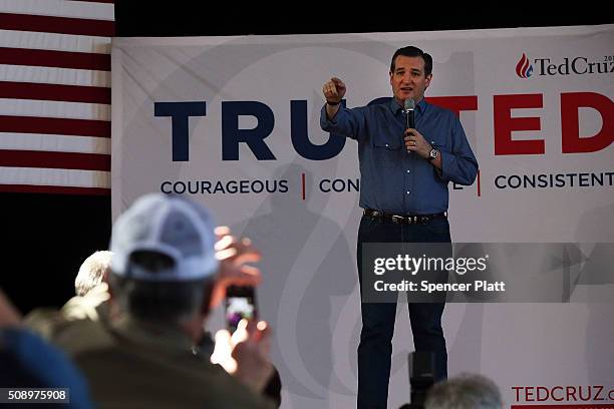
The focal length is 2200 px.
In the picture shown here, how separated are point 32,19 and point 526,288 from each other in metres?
3.26

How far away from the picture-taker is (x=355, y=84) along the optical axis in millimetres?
11969

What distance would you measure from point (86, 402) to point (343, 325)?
8899mm

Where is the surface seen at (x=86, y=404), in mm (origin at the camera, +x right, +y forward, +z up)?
(-266, 2654, -242)

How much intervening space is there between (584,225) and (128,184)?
2464mm

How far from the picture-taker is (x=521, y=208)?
11.7m

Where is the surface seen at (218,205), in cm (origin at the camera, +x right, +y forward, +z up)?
(-48, 1187, 0)

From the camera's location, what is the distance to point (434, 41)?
11.9m

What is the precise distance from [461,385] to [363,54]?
23.0 ft

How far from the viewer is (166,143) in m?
12.0

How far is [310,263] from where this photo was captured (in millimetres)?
11680

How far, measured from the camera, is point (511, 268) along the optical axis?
11.6 metres

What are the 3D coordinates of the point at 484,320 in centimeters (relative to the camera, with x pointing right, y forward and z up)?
(93, 1150, -61)

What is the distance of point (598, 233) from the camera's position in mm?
11641

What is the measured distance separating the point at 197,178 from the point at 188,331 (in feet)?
29.2

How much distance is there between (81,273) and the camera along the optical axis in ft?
24.2

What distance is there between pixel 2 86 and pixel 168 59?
39.7 inches

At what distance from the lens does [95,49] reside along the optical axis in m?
12.4
